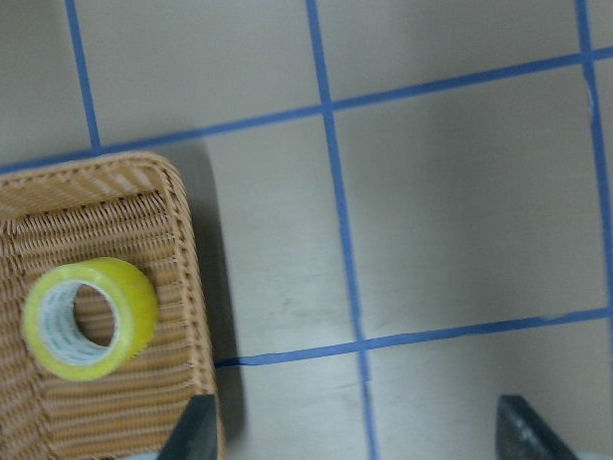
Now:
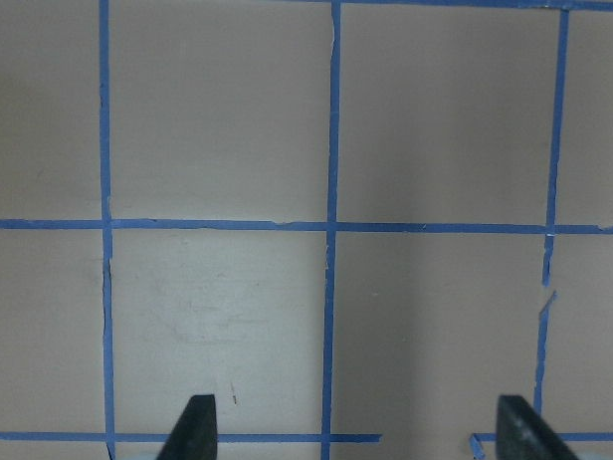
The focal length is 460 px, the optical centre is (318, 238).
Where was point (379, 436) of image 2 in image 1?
out of view
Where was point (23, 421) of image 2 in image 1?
out of view
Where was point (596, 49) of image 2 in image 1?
out of view
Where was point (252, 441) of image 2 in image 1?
out of view
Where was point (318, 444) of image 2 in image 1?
out of view
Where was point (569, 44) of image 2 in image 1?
out of view
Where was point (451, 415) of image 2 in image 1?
out of view
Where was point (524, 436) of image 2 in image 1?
on the gripper
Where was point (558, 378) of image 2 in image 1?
out of view
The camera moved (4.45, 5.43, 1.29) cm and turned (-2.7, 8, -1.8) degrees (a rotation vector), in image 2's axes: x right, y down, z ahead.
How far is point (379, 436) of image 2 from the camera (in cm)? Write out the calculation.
Same point in image 1: out of view, so can't triangulate
Depth ≈ 51.8 cm
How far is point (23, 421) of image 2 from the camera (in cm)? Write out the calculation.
Same point in image 1: out of view, so can't triangulate
Depth ≈ 50.5 cm
